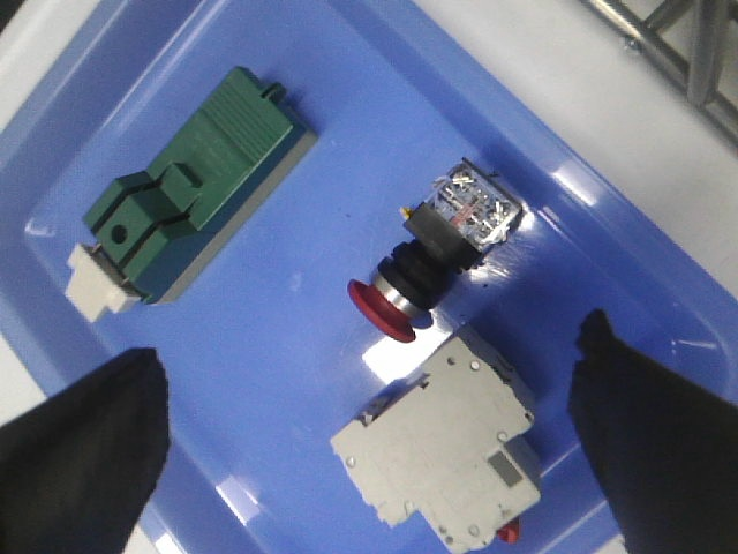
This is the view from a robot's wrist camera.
The actual distance between the button near (429,256) and the flat blue tray near (290,346) is close to 4 inches.
Measured from the camera, the green block near (196,185) is 10 inches away.
The Euclidean distance from the green block near (196,185) to the point at (188,24) measures 4 inches.
Seen from the camera, the white-grey block near (444,453) lies at a depth of 9 inches.
The depth of the button near (429,256) is 9 inches.
The camera's distance to the flat blue tray near (290,346) comes out to 11 inches.
Relative to the camera, the point at (256,369) sits at a depth of 12 inches.
